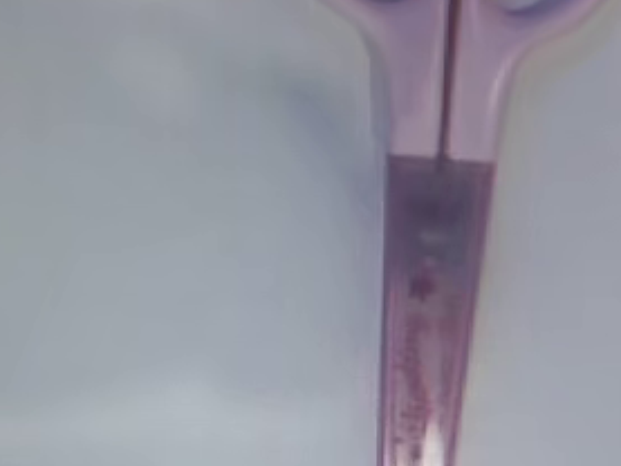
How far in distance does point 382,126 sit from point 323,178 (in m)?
0.014

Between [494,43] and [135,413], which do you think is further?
[135,413]

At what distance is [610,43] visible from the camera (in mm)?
183

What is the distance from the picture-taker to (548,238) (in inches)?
7.59

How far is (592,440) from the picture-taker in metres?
0.202

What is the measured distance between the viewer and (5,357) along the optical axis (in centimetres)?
20.9

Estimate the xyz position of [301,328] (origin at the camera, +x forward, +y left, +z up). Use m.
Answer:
(0.202, 0.002, -0.017)

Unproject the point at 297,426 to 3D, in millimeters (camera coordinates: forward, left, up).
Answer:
(207, 3, -37)

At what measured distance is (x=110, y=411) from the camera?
0.688ft

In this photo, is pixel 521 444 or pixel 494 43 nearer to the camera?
pixel 494 43

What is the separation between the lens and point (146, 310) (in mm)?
204

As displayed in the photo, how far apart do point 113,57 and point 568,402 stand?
0.332 feet

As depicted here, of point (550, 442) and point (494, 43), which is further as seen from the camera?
point (550, 442)

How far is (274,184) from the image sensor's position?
0.640ft

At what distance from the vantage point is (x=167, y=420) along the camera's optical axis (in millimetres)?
209

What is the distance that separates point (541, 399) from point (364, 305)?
0.038 metres

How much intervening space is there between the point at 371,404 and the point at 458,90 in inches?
2.39
